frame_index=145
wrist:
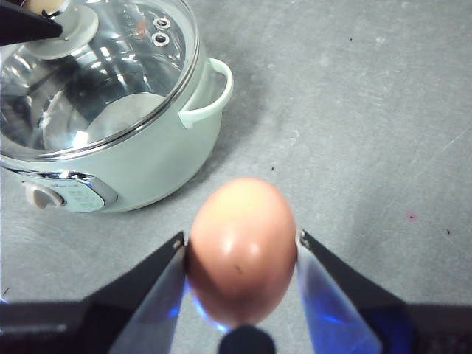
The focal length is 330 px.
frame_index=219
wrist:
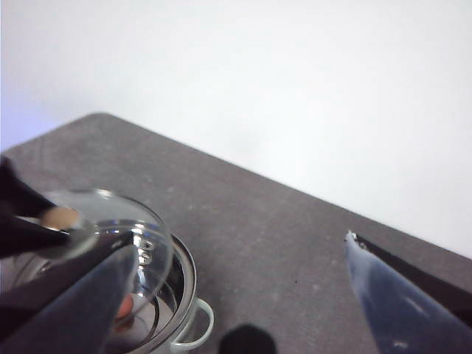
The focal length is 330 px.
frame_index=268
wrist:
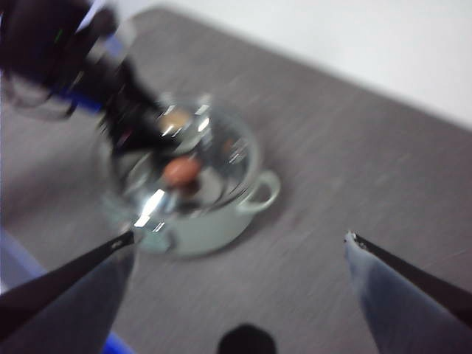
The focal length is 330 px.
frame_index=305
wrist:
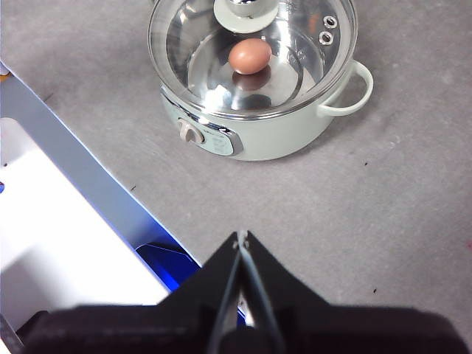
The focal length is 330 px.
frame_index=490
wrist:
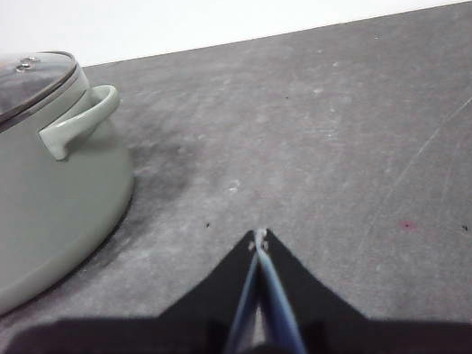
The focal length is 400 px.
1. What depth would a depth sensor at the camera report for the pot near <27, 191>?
28.3 centimeters
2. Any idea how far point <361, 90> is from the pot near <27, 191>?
36.7 centimeters
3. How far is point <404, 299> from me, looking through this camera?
24.1 centimeters
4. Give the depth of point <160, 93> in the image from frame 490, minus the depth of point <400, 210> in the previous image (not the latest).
21.3 centimeters
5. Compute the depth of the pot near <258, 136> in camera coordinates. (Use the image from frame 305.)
37.8 centimeters
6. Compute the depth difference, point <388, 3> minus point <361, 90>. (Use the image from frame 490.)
20.0 centimeters
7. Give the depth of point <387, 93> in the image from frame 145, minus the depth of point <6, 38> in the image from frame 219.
-65.3 centimeters
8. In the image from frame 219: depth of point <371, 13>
62.1 centimeters
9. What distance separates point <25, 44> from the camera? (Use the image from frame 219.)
106.4 centimeters
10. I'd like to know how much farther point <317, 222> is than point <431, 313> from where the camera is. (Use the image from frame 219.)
72.5 centimeters
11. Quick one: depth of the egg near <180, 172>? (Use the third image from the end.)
52.4 centimeters
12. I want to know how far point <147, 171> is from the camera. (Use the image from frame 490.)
45.4 centimeters
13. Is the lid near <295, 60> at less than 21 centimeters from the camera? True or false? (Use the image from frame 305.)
false
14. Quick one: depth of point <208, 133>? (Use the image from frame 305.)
38.7 centimeters
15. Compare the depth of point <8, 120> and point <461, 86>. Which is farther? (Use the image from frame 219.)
point <8, 120>
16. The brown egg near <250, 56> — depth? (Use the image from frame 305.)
43.0 centimeters
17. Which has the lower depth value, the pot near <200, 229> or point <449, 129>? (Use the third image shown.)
the pot near <200, 229>
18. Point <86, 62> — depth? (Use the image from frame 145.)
40.8 centimeters
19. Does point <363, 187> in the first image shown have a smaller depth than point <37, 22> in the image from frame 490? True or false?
true
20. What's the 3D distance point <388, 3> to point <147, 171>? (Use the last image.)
51.4 centimeters
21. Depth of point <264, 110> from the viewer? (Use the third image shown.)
75.2 centimeters
